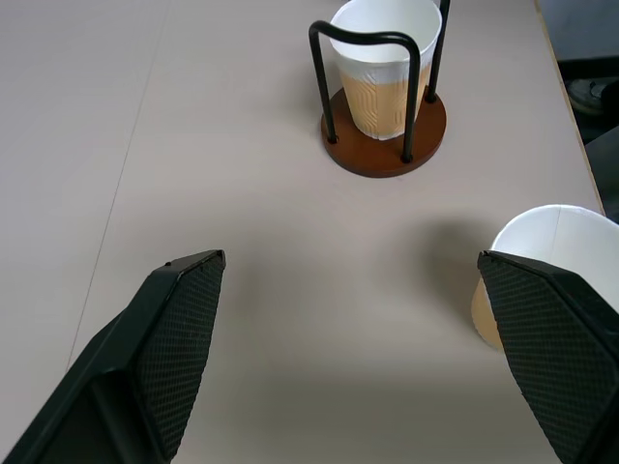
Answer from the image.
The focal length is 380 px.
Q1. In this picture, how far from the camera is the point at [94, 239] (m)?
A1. 0.341m

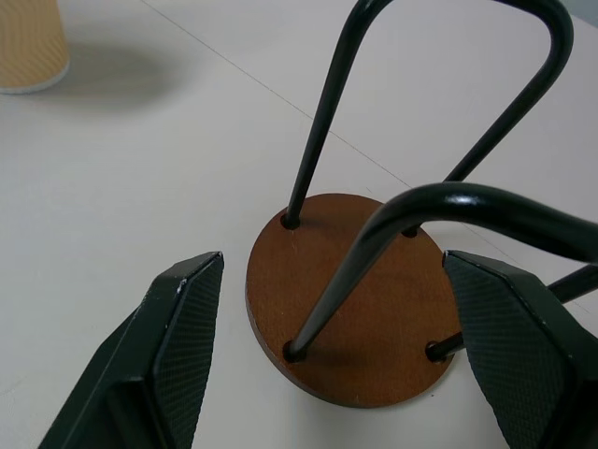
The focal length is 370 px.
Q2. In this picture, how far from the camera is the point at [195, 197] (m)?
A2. 0.206m

